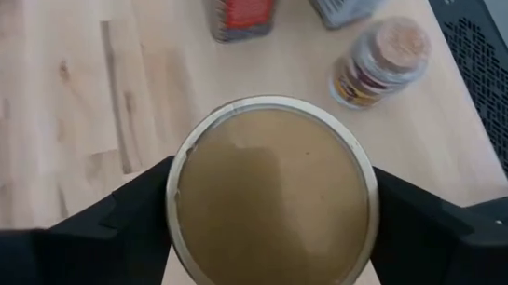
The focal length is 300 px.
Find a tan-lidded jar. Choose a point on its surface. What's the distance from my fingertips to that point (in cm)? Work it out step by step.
Where the fingertips would meet: pixel (267, 171), depth ≈ 10.9 cm
Tan-lidded jar: pixel (271, 189), depth ≈ 8.3 cm
Forward = object depth - fingertip depth = 8.3 - 10.9 = -2.6 cm
Right of the fingertips ≈ -0.1 cm
Down from the fingertips ≈ 0.0 cm
Distance = sqrt(forward^2 + right^2 + down^2) = sqrt((-2.6)^2 + (-0.1)^2 + 0.0^2) = 2.6 cm
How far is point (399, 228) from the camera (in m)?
0.08
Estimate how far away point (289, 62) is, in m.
0.22
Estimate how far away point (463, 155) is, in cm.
20.6
